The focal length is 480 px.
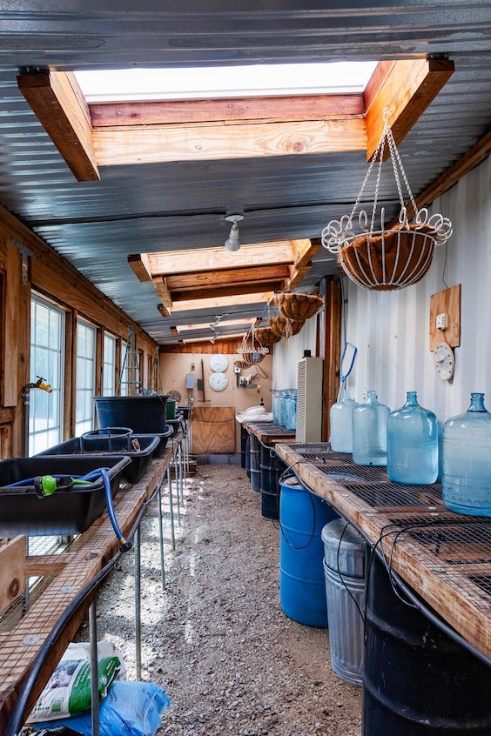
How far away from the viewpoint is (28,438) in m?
2.67

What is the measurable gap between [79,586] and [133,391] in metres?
5.00

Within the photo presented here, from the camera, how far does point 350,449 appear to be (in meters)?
3.02

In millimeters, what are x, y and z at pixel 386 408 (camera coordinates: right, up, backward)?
(796, -227, -2666)

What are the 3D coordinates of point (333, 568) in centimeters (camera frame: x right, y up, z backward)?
(42, -96, -227)

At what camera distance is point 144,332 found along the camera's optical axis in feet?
24.6

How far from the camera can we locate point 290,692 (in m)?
2.16

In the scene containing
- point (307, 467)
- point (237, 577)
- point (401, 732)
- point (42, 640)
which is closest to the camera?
point (42, 640)

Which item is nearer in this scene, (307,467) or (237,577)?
(307,467)

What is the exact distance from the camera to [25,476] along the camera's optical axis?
1.84 meters

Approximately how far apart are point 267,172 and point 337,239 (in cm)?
48

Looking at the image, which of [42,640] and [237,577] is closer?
[42,640]

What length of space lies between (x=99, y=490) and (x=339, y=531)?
138 cm

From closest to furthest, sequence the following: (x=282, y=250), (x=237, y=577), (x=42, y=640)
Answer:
1. (x=42, y=640)
2. (x=237, y=577)
3. (x=282, y=250)

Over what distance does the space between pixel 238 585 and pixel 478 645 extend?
265 cm

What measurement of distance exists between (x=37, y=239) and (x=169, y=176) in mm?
1093

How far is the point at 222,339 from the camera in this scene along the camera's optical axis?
9677mm

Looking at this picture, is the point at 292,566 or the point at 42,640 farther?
the point at 292,566

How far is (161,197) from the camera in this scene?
7.80ft

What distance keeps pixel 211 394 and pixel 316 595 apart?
6.98 m

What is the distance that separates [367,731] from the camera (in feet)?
5.65

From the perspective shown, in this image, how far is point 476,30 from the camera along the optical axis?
4.24 feet

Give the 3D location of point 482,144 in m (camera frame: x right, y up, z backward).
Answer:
(0.95, 0.89, -1.90)
